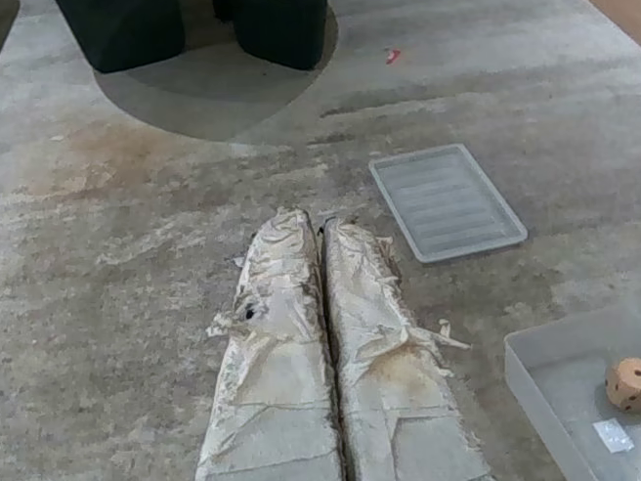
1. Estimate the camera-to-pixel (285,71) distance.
Roughly 1.47 meters.
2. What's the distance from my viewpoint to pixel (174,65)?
Roughly 1.53 meters.
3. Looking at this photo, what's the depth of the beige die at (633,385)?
Roughly 0.77 meters.
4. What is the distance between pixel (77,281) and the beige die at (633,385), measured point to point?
Roughly 0.82 meters.
